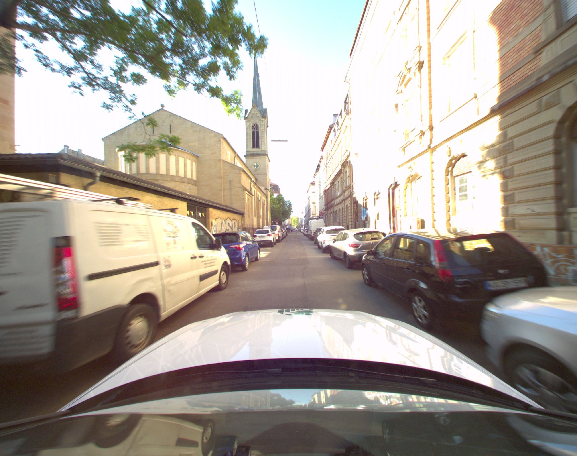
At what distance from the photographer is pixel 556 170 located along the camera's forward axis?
191 inches

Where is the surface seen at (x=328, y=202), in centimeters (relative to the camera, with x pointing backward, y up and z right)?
(-3761, 416, 624)

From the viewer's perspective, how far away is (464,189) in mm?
8209

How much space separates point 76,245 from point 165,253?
1.25 metres

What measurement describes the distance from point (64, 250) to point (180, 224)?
192 centimetres

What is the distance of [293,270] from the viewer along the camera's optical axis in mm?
7661

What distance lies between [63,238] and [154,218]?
4.19 feet

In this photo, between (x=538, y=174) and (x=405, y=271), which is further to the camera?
(x=538, y=174)

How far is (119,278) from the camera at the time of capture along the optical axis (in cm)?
243

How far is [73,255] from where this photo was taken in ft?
6.68

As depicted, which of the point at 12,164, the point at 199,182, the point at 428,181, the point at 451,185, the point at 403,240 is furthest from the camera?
the point at 199,182

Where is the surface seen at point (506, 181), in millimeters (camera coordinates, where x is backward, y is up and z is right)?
(-5908, 1213, 5870)

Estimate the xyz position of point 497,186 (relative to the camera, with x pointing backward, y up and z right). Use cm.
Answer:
(-611, 114, 581)

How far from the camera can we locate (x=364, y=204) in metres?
18.5

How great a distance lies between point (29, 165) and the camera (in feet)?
19.7

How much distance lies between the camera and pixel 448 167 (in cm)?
828

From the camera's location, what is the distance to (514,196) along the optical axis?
5678 mm

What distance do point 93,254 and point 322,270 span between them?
6504 mm

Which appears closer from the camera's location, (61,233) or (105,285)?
(61,233)

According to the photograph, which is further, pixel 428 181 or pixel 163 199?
pixel 163 199

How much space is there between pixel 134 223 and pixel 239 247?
5041mm

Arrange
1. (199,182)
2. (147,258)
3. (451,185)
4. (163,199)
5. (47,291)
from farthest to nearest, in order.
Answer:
(199,182) → (163,199) → (451,185) → (147,258) → (47,291)

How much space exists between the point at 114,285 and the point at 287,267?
638 cm
